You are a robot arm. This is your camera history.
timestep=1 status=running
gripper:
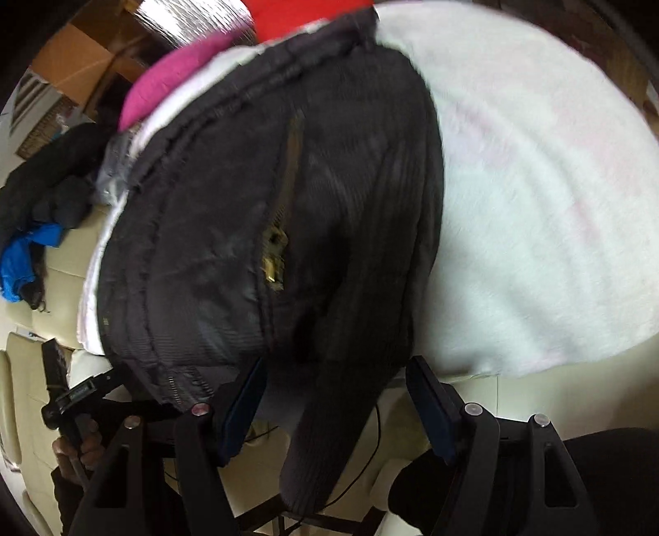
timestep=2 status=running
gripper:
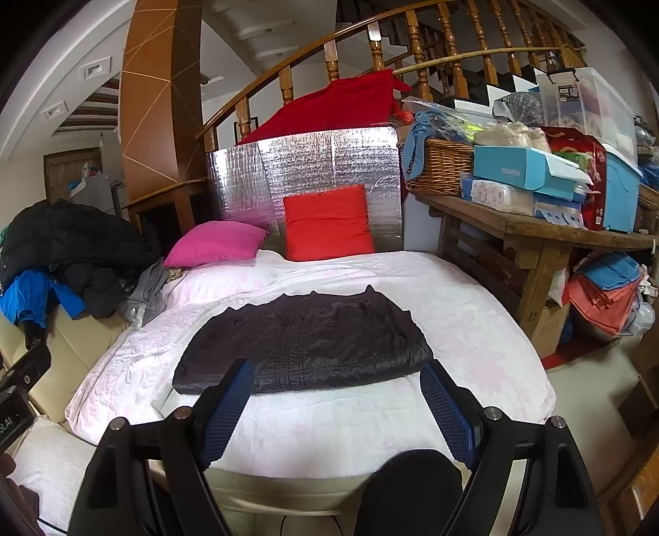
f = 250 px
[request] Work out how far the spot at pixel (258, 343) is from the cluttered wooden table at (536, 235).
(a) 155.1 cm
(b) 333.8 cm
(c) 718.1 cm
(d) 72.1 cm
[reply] d
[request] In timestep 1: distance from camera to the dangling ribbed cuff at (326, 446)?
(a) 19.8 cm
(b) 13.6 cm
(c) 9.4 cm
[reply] c
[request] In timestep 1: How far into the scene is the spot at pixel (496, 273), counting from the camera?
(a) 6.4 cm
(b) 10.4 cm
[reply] b
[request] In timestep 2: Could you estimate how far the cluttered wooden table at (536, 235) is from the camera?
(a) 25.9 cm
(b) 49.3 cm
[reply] b
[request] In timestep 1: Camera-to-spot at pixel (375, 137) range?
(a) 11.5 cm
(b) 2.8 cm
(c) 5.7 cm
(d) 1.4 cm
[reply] a
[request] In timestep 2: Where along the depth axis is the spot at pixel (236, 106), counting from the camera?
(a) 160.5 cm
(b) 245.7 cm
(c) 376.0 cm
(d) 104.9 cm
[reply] d
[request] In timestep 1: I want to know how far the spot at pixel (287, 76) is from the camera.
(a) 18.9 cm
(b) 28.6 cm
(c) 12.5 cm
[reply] a
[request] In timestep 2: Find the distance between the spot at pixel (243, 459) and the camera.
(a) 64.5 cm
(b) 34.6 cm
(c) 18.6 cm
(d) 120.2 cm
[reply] b
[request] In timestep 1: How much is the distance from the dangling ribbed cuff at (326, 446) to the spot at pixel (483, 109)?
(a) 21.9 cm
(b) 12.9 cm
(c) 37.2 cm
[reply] a
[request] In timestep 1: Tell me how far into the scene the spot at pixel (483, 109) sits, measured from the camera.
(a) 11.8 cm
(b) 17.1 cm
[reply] a
